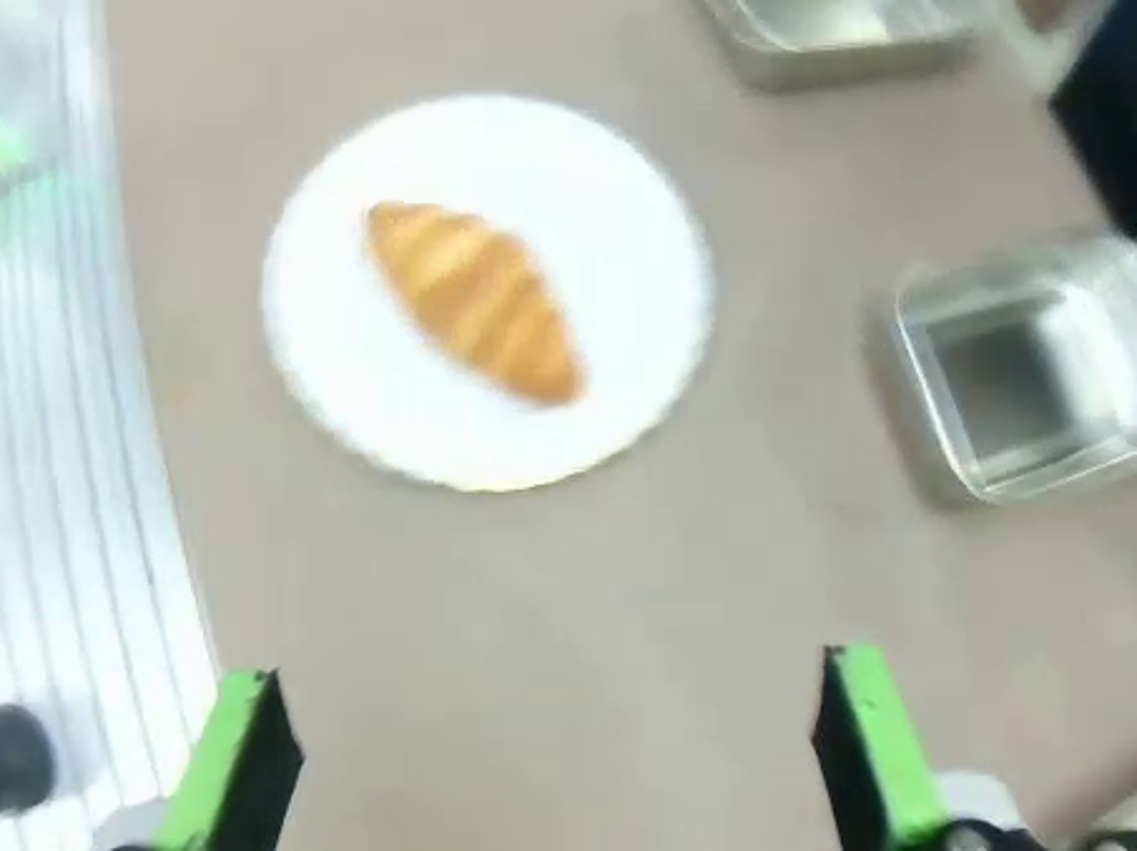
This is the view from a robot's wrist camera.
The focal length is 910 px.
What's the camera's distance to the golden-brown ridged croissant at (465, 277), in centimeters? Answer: The golden-brown ridged croissant at (465, 277) is at a depth of 42.0 cm.
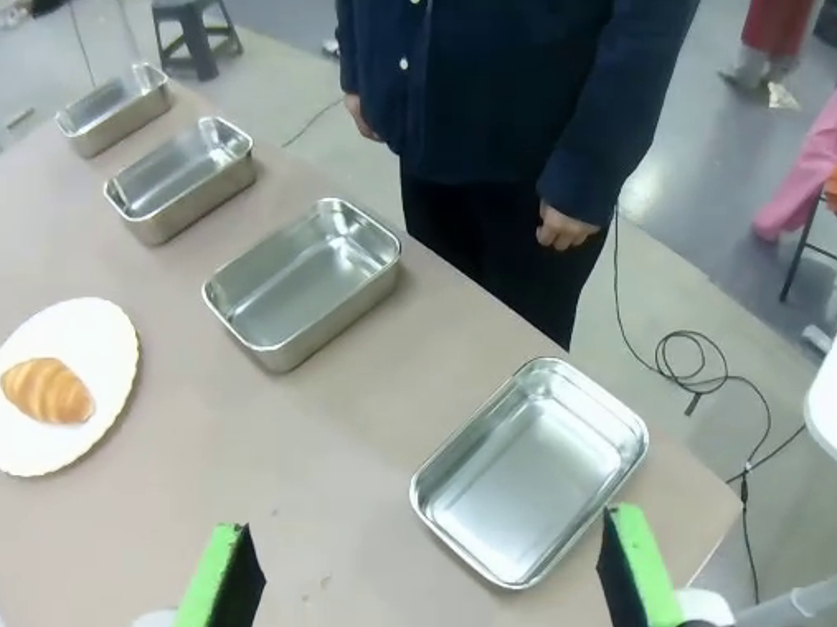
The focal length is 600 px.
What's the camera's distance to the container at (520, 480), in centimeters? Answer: The container at (520, 480) is at a depth of 50.6 cm.
